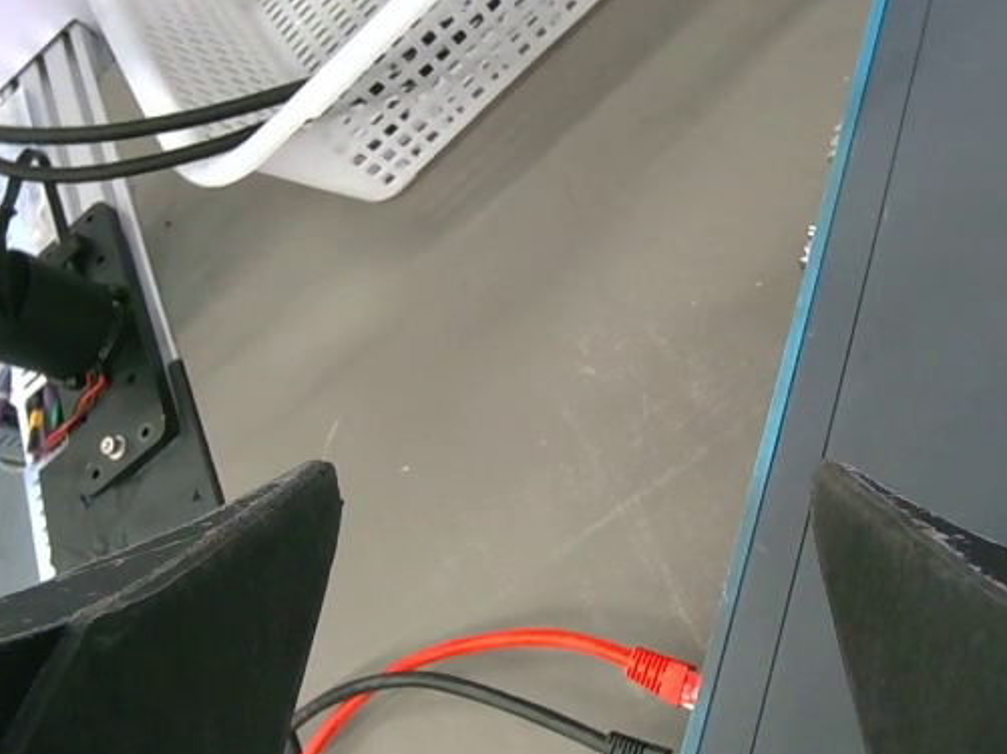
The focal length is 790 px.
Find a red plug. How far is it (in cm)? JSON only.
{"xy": [668, 678], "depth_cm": 26.0}
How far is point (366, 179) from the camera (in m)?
0.374
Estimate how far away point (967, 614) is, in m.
0.089
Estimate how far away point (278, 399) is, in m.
0.411
